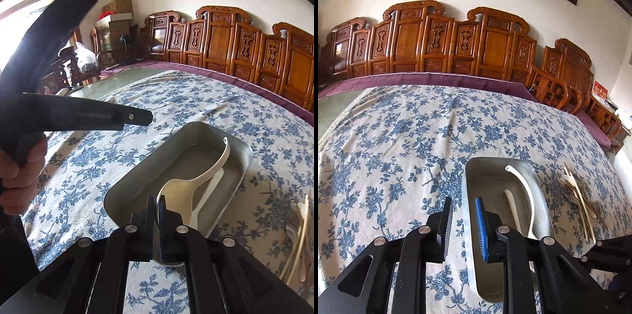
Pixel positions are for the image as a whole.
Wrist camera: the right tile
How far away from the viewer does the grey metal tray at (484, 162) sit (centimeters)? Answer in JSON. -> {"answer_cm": 24.4}
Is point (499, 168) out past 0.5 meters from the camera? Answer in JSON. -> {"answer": false}
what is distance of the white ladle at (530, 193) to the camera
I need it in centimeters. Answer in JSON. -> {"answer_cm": 24.0}
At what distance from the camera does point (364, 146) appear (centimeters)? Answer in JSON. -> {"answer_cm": 26.6}
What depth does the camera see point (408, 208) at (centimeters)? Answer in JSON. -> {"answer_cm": 20.7}
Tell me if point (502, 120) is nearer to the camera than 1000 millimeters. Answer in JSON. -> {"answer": true}
